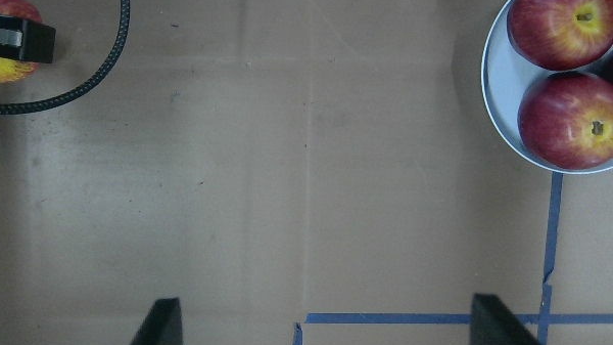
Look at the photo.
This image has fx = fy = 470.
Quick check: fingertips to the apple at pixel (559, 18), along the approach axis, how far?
20.7 cm in the pointing direction.
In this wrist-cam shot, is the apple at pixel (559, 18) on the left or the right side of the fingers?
The apple at pixel (559, 18)? right.
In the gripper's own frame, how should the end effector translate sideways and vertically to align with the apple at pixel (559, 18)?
The gripper should go 18.8 cm to the right and 12.5 cm up.
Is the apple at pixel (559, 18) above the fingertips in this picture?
Yes.
